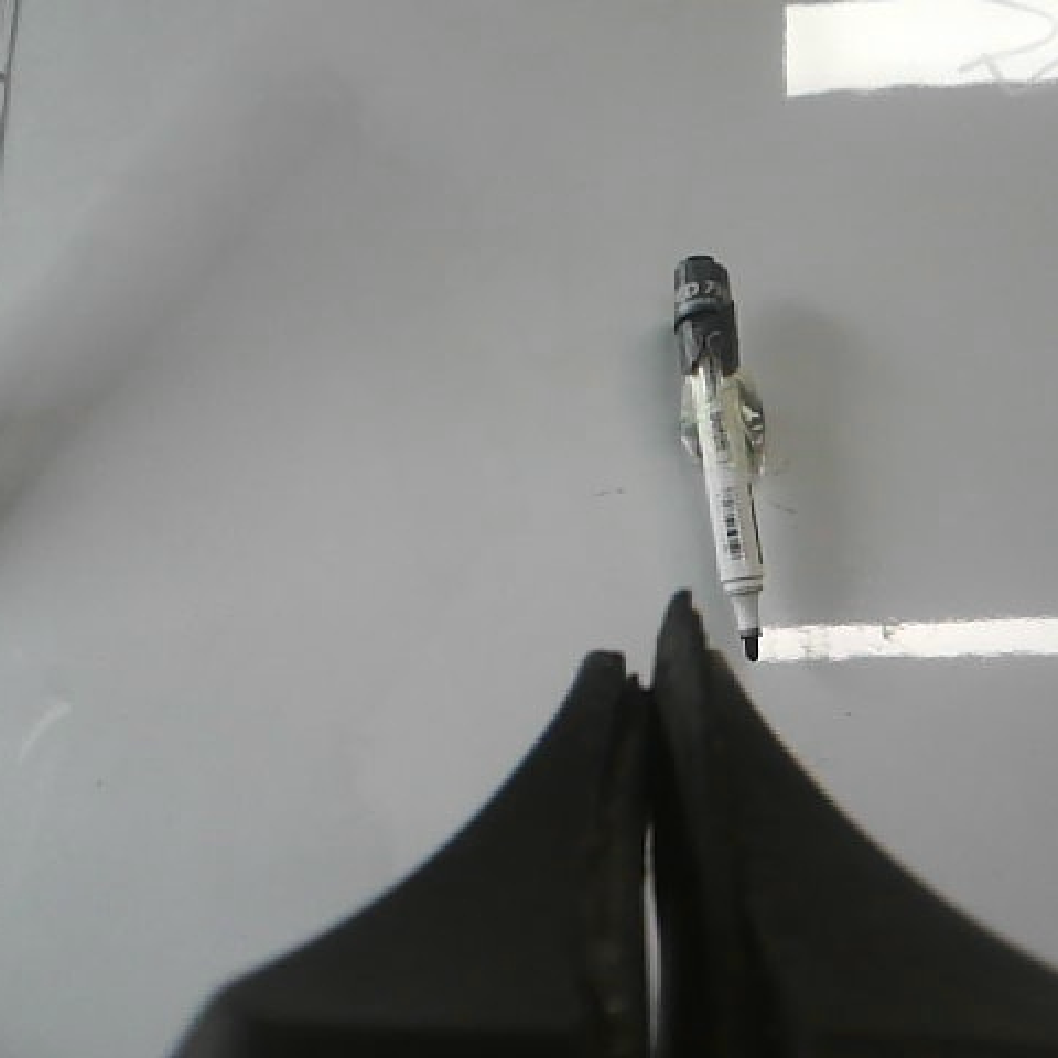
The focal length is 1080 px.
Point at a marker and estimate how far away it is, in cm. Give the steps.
Location: (724, 408)
Edges: (709, 257), (741, 637)
Size in pixels = √((741 - 709)² + (637 - 257)²) = 381 px
Physical size ≈ 12.6 cm
Depth = focal length · physical size / size in pixels = 1080 · 12.6 / 381 = 35.7 cm
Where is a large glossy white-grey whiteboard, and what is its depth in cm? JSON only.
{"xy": [327, 468], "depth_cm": 38.0}
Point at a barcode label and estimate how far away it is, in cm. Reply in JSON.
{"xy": [728, 494], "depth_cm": 34.8}
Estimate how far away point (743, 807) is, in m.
0.083
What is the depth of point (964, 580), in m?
0.363
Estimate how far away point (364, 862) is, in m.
0.349
